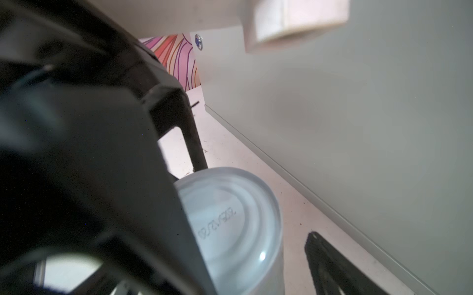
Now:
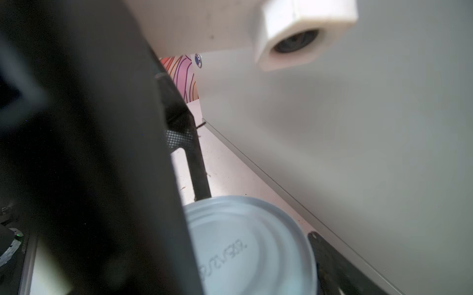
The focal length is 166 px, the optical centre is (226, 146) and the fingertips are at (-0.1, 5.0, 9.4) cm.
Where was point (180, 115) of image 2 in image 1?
[173, 95]
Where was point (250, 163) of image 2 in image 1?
[249, 143]
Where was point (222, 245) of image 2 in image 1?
[217, 211]
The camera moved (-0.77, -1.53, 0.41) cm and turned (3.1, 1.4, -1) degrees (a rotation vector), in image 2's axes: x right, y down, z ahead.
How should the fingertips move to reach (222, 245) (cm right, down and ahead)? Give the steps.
In image 1: (217, 211)
Lens distortion: small, but non-square pixels can throw off triangulation
Depth by eye ≈ 8.0 cm
Right of the camera ≈ -0.2 cm
Down from the camera ≈ 4.4 cm
Offset = (right, down, depth) - fingertips = (-0.2, 4.4, 8.0) - (-0.1, 5.0, 9.4) = (-0.1, -0.6, -1.4) cm
Would closing now pinch that exact spot? maybe
